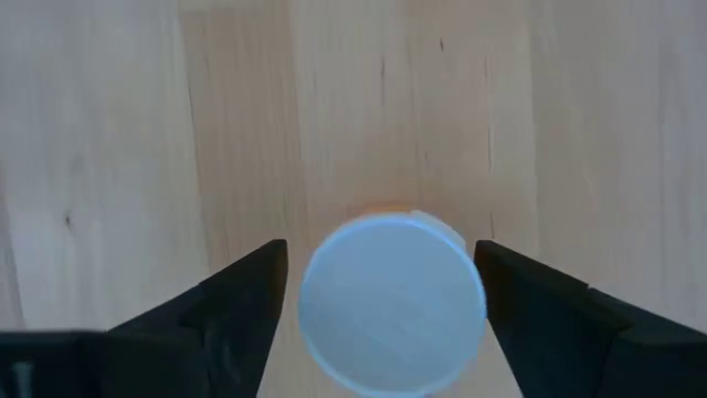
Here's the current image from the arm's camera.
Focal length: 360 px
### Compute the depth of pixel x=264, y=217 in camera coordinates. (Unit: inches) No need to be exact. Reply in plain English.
It's about 5 inches away.

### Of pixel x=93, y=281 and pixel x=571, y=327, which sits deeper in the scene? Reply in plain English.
It would be pixel x=93, y=281.

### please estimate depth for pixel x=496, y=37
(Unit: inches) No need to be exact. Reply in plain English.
Depth: 5 inches.

